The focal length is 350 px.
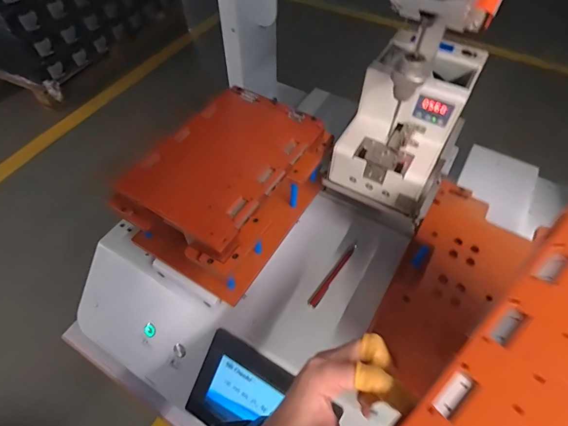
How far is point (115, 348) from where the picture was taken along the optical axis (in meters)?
0.561

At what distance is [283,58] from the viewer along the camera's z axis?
0.748 metres

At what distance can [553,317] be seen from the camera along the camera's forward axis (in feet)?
0.767

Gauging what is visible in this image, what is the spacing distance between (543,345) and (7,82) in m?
2.563

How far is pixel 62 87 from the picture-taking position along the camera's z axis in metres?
1.780

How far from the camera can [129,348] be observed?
0.556 metres

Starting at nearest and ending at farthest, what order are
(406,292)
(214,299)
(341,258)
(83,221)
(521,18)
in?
(406,292) < (214,299) < (341,258) < (521,18) < (83,221)

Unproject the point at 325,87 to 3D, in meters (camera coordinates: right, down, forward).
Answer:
(0.099, -0.295, 0.817)

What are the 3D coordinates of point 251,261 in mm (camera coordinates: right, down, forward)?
(-46, 68, 493)

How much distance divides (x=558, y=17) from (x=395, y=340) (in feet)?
2.238

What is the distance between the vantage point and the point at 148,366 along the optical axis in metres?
0.547

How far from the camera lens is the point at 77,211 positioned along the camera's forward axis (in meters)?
1.691

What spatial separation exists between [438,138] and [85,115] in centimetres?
197.3

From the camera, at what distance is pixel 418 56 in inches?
13.57

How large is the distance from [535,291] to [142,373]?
0.538 meters

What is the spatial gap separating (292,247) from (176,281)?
18.7 cm

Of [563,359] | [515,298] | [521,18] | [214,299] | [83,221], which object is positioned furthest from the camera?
[83,221]

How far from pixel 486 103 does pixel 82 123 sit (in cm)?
185.6

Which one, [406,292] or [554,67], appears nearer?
[406,292]

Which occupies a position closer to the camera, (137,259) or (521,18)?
(137,259)

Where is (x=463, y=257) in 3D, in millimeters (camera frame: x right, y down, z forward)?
(215, 53, 419)

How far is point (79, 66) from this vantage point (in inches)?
71.71

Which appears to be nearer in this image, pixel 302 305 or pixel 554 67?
pixel 302 305
